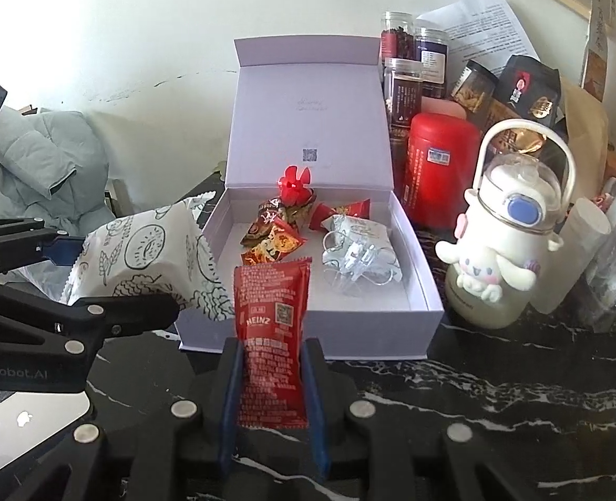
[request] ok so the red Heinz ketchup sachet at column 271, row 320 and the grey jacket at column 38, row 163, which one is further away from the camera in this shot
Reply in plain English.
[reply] The grey jacket, it's more distant.
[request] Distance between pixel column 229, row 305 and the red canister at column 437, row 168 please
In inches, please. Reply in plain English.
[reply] ~13.6 inches
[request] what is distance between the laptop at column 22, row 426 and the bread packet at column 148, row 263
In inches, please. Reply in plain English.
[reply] Approximately 9.2 inches.
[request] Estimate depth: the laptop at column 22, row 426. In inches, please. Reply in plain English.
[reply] Its depth is about 6.5 inches.
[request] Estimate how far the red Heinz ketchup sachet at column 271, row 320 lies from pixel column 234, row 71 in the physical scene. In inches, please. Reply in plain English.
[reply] That's roughly 25.7 inches.
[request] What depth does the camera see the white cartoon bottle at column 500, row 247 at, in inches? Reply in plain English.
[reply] Around 9.3 inches.
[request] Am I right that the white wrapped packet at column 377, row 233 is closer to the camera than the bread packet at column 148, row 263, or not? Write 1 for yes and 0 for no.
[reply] 0
